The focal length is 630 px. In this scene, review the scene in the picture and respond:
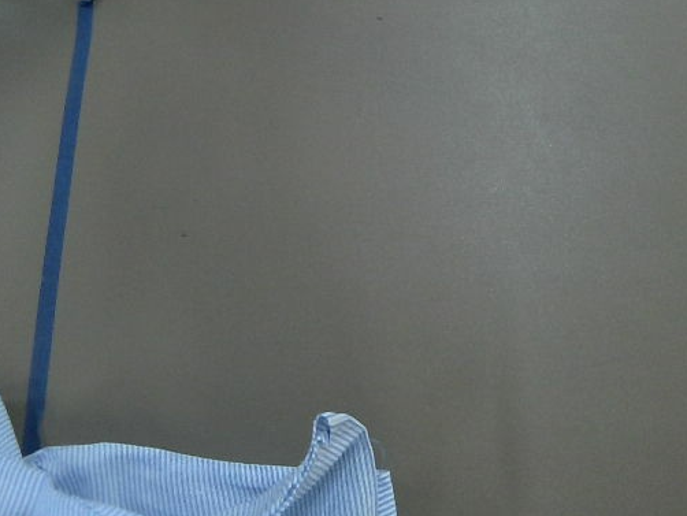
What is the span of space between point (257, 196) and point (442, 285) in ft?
0.377

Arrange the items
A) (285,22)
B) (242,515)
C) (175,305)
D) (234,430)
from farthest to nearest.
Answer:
(285,22)
(175,305)
(234,430)
(242,515)

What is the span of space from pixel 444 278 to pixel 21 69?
0.952ft

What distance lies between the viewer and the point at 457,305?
32.9 centimetres

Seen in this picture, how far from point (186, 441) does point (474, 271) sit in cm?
17.2

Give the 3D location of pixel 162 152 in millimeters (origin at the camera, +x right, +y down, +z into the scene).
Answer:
(-105, -61, 373)

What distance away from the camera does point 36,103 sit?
0.391 metres

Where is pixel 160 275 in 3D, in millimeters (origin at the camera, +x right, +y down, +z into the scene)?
(-100, 10, 351)

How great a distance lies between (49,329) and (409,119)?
23.0 centimetres

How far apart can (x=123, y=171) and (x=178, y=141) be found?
36 mm

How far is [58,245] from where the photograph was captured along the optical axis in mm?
362

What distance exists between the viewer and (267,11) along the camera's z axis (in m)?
0.394

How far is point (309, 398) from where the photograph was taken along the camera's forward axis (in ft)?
1.056

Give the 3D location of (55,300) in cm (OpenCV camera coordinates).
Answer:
(-15.8, 2.3, 35.3)

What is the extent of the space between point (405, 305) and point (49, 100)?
0.818 feet

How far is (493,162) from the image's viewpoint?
35.1 centimetres

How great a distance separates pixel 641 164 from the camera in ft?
1.120

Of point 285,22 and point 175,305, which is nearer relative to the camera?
point 175,305

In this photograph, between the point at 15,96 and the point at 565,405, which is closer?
the point at 565,405

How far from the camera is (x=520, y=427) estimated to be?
308 mm

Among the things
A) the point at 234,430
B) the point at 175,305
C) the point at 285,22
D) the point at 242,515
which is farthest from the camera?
the point at 285,22

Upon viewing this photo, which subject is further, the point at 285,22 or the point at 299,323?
the point at 285,22

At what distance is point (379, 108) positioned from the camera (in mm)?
367
